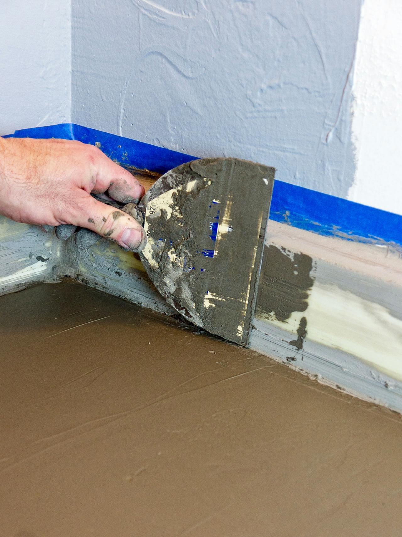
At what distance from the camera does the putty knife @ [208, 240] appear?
It's 59.4 cm away.
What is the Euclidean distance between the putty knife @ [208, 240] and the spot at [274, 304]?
Roughly 7.6 cm.
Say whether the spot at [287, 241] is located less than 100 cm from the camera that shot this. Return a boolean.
true
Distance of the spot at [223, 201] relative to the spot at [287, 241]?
Approximately 6.1 cm.
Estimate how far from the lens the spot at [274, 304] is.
Somewhere near 58.7 cm.
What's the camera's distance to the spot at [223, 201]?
The spot at [223, 201] sits about 57.8 cm away.
